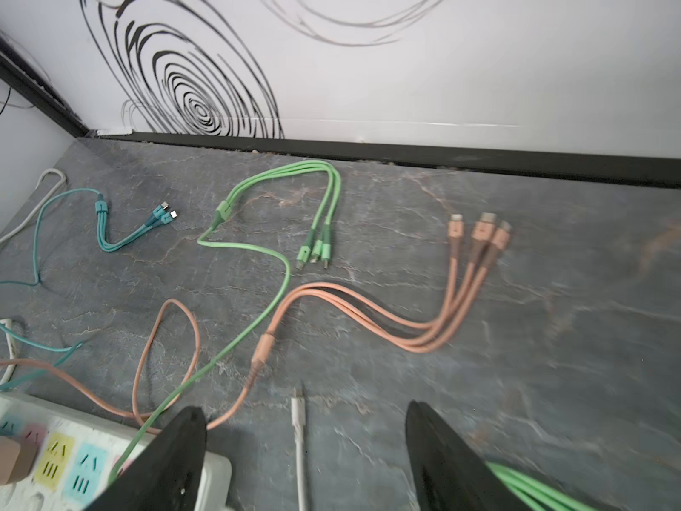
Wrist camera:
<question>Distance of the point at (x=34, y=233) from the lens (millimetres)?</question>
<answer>433 mm</answer>
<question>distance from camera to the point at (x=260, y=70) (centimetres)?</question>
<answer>31.6 cm</answer>
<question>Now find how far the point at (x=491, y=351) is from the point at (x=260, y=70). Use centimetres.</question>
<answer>33.7 cm</answer>
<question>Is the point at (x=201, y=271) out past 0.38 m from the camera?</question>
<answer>no</answer>
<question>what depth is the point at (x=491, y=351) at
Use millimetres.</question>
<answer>201 mm</answer>
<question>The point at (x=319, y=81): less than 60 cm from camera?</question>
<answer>yes</answer>
